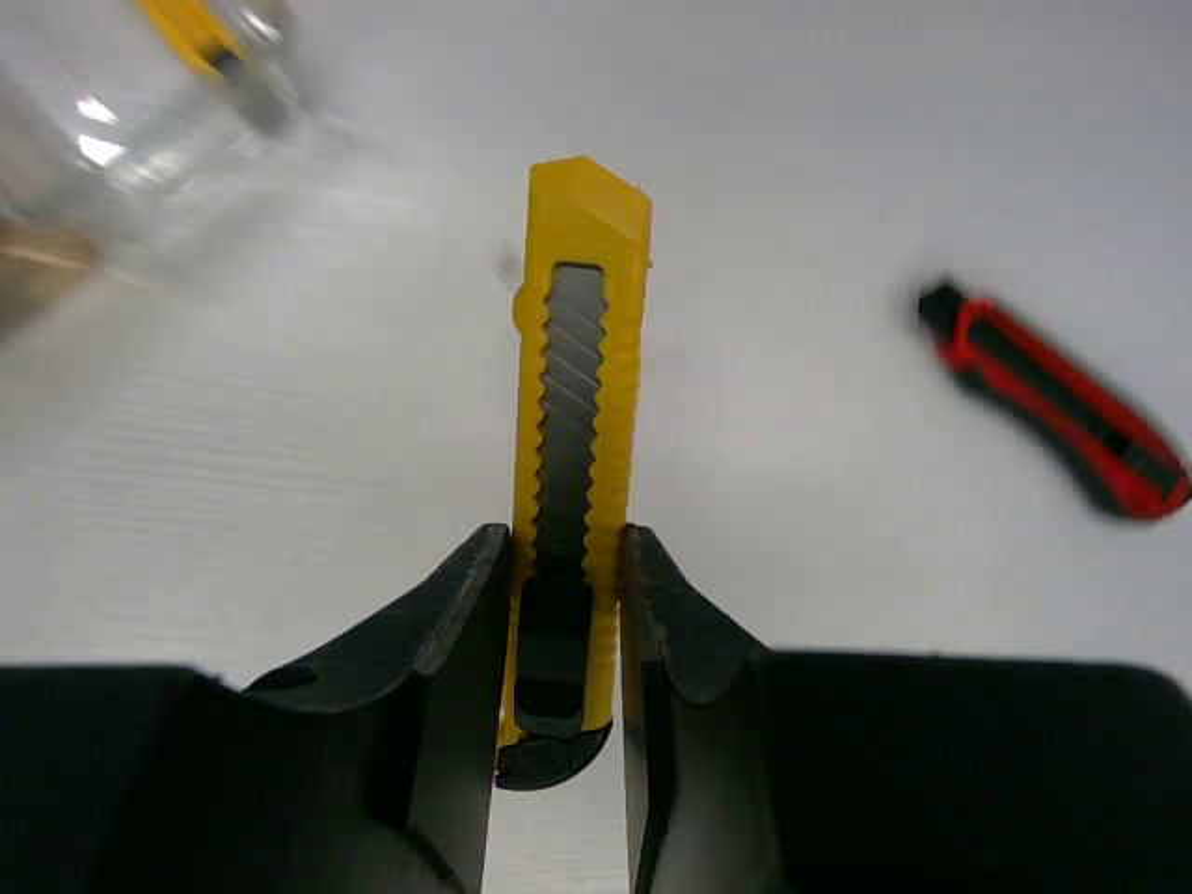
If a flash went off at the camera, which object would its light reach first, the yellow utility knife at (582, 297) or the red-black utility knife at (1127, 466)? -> the yellow utility knife
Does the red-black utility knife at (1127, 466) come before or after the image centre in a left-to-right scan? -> after
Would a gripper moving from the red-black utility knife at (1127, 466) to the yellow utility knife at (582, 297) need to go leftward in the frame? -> yes
